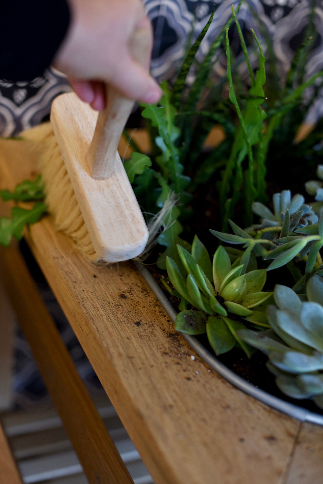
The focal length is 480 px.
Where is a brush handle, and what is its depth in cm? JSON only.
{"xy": [115, 115], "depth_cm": 32.0}
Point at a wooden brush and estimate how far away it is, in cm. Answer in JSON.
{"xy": [91, 172], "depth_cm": 36.4}
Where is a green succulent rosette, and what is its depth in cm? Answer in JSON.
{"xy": [217, 296], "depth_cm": 37.4}
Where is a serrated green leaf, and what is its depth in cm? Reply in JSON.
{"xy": [188, 64], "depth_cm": 41.8}
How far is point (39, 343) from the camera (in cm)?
56.5
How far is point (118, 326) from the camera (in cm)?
35.8
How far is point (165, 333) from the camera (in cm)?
36.1
